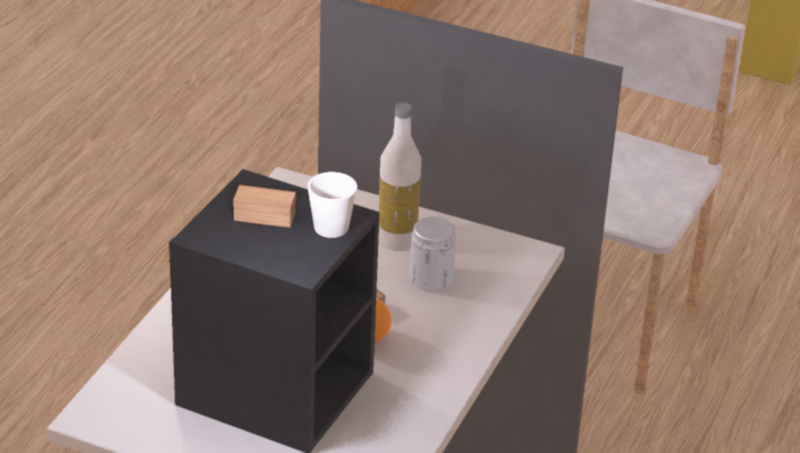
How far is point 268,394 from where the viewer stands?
3316 mm

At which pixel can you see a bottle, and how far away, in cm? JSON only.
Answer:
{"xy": [399, 185], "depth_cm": 373.0}

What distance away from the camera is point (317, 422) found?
339.2 cm

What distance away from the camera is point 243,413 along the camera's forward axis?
3.37 meters

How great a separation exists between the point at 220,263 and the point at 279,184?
0.754 feet

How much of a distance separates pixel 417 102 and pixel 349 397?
845mm

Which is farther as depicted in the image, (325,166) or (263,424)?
(325,166)

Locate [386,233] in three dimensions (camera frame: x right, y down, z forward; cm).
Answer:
(-2.6, 1.3, 380.4)

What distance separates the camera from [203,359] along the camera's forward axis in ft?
10.97

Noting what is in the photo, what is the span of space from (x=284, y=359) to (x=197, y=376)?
19.5cm

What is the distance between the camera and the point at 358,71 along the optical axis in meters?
4.10

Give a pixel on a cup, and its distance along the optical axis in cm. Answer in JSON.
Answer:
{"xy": [331, 203], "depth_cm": 320.7}

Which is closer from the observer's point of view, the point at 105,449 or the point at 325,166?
the point at 105,449

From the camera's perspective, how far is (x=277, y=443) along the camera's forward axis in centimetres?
336.9

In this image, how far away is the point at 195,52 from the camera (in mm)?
6198

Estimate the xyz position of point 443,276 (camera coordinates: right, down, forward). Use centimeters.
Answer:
(8.1, 9.1, 370.2)

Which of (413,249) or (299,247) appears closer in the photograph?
(299,247)

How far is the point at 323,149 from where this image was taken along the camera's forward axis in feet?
13.95

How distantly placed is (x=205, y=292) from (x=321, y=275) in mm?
209
